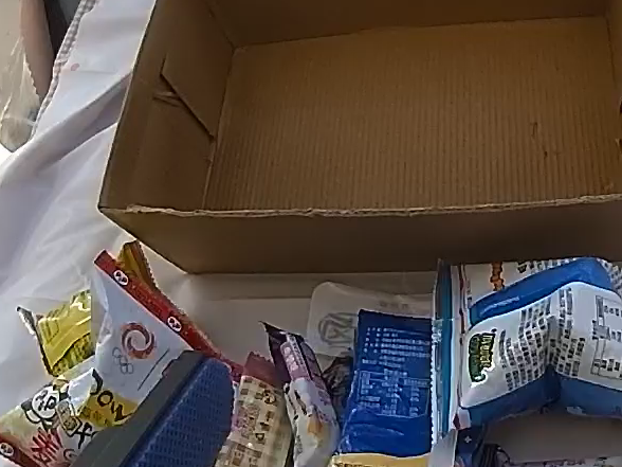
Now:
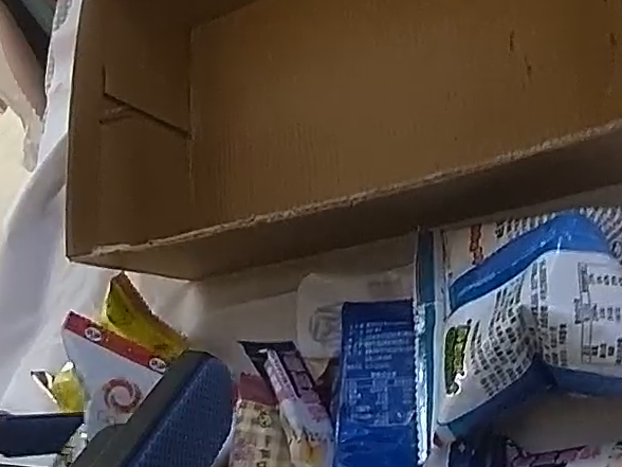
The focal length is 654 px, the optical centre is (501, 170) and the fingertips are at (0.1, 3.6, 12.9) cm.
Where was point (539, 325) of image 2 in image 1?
[562, 337]
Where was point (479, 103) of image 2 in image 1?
[497, 172]
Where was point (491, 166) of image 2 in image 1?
[535, 207]
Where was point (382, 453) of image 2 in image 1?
[389, 437]
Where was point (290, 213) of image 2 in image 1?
[343, 212]
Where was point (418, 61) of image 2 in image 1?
[448, 126]
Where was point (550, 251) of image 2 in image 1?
[574, 282]
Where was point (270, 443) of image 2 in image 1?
[271, 418]
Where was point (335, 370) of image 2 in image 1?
[342, 366]
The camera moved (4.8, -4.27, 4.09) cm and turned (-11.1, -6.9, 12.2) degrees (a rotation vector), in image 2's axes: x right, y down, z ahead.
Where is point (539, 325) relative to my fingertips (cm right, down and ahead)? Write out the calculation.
Match in image 1: (562, 337)
Lens distortion: small
With the camera's turn undone = (562, 337) rotated by (11.1, 6.9, -12.2) degrees = (660, 185)
Disparity in y = 185 − 325 = -140 px
Pixels from centre = 185 − 170 = 15 px
Depth = (focal length × move down − pixels from centre × move ahead) ÷ disparity = (654 × (-4.27) − 15 × 4.09) ÷ (-140) = (-2792.58 − 61.35) ÷ (-140) = -2853.93 ÷ (-140) = 20.4 cm
Right of the camera ≈ 1.2 cm
Down from the camera ≈ 5.0 cm
From the fingertips = (right, down, depth) − fingertips = (1.2, 5.0, 20.4) − (0.1, 3.6, 12.9) = (1.1, 1.4, 7.5) cm
Between the fingers? no
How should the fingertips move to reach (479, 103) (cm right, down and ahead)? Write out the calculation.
Match in image 1: (497, 172)
Lens distortion: small
With the camera's turn undone = (497, 172) rotated by (11.1, 6.9, -12.2) degrees = (563, 36)
Disparity in x = 563 − 479 = 84 px
Pixels from centre = 563 − 501 = 62 px
Depth = (focal length × move right − pixels from centre × move ahead) ÷ disparity = (654 × 4.8 − 62 × 4.09) ÷ 84 = (3139.2 − 253.58) ÷ 84 = 2885.62 ÷ 84 = 34.4 cm
Right of the camera = (x − centre x) × depth ÷ focal length = (479 − 501) × 34.4 ÷ 654 = -1.2 cm
Down from the camera = (y − centre y) × depth ÷ focal length = (103 − 170) × 34.4 ÷ 654 = -3.5 cm
From the fingertips = (right, down, depth) − fingertips = (-1.2, -3.5, 34.4) − (0.1, 3.6, 12.9) = (-1.3, -7.1, 21.5) cm
Between the fingers? no
